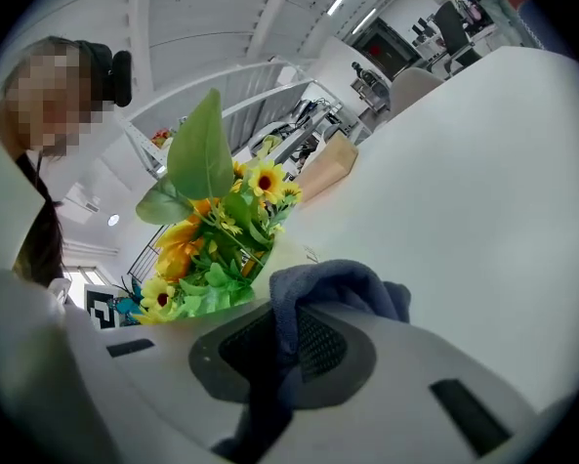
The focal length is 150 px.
Input: Does the blue-grey cloth at (335, 289) or the spot at pixel (268, 105) sit farther from the camera?
Output: That would be the spot at pixel (268, 105).
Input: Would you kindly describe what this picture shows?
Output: A tilted wide-angle view shows a gripper with a dark blue-grey cloth beside a white surface, with yellow and orange flowers, a person whose face is pixelated, and a bright indoor workspace behind.
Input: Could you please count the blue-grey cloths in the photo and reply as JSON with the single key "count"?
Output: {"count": 1}
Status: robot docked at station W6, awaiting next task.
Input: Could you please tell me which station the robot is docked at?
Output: Station W6
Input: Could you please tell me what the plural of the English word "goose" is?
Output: The plural of "goose" is "geese".
Input: Give me the range from the camera to the spot at pixel (351, 147). [inches]
Output: Roughly 13.6 in from the viewpoint.
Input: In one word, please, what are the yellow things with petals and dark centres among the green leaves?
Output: Flowers
